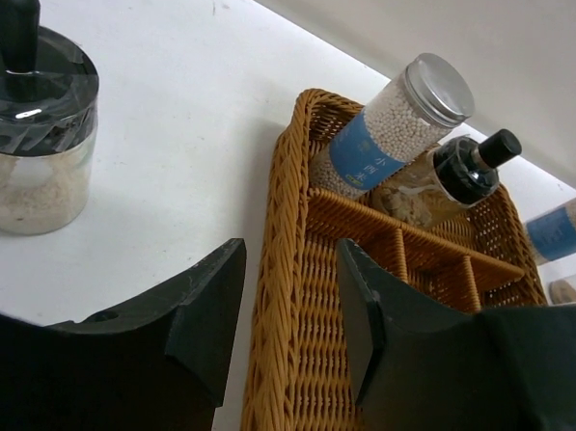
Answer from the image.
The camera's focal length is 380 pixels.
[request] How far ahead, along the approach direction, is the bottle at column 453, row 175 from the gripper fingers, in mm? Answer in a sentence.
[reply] In the gripper's forward direction, the gap from the tips to the bottle at column 453, row 175 measures 135 mm.
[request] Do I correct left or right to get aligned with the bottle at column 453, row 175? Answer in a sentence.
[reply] In this image, the bottle at column 453, row 175 sits on the gripper's right.
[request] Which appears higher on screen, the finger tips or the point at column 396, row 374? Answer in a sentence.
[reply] The finger tips are higher in the shot.
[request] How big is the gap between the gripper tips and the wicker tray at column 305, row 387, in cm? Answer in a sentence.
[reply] Right now, the wicker tray at column 305, row 387 is 16 cm from the gripper tips.
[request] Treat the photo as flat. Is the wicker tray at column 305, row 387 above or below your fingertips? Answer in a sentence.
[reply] The wicker tray at column 305, row 387 appears below the fingertips in the photo.
